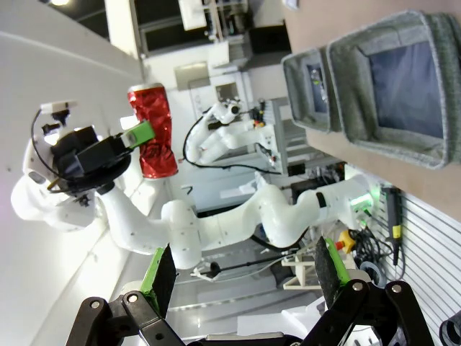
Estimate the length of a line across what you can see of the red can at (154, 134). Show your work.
Physical size ≈ 12.5 cm
Endpoints: (145, 84), (162, 177)
Size in the image = sqrt((162 - 145)^2 + (177 - 84)^2) = 95 px
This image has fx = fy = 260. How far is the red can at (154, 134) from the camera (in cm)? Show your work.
Depth = focal length * physical size / size in the image = 260 * 12.5 / 95 = 34.2 cm
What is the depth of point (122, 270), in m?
2.698
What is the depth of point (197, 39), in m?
5.400
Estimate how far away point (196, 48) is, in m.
5.448
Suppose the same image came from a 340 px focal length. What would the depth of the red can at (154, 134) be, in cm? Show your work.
Depth = focal length * physical size / size in the image = 340 * 12.5 / 95 = 44.7 cm
